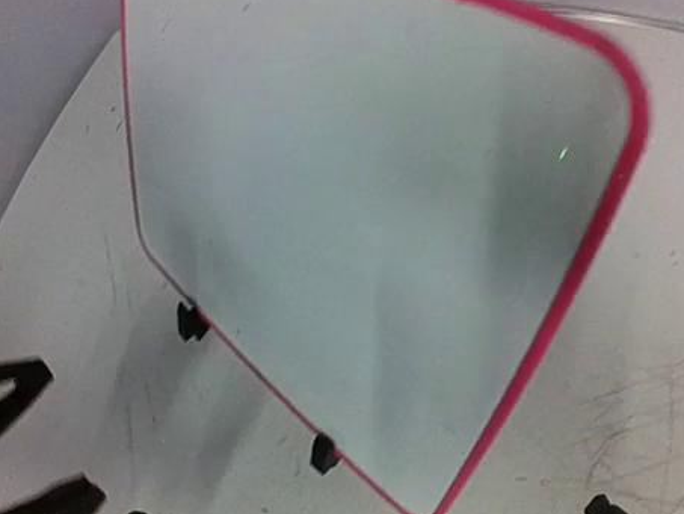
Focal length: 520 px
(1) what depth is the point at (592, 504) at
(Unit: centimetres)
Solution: 28 cm or so.
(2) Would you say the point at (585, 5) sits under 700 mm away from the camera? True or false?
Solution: True
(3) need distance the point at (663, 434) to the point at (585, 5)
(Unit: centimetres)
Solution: Somewhere around 45 cm.
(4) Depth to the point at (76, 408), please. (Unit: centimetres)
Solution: 43 cm, roughly.
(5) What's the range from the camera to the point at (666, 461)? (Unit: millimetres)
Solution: It's about 275 mm away.
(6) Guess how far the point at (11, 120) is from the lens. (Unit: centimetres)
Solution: Looks like 61 cm.
